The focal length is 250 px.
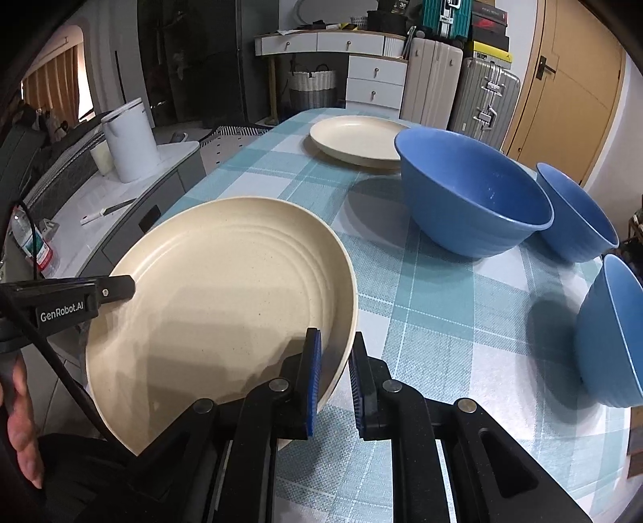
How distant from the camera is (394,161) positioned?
0.924 feet

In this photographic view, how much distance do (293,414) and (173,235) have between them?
18.8 cm

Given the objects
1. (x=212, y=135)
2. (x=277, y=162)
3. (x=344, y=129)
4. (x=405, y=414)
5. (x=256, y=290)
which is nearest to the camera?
(x=405, y=414)

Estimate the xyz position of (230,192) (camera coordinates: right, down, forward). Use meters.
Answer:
(-0.127, -0.106, 0.273)

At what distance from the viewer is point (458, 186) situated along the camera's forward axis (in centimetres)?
25.4

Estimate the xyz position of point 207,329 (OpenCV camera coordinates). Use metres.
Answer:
(-0.087, 0.035, 0.152)

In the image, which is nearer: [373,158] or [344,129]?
[373,158]

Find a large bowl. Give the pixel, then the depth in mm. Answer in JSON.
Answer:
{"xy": [470, 193], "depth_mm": 252}

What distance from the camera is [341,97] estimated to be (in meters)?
1.322

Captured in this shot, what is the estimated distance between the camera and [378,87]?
3.633 feet

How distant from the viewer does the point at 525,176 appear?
19.3 cm

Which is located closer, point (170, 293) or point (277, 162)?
point (170, 293)

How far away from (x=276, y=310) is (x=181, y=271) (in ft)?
0.316

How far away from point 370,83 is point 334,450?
5.251 feet

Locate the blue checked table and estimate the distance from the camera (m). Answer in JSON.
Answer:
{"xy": [434, 322], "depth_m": 0.183}

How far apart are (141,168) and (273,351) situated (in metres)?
0.691

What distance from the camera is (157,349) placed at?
14.1cm

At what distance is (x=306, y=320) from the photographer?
148mm

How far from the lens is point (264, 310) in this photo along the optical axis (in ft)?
0.512
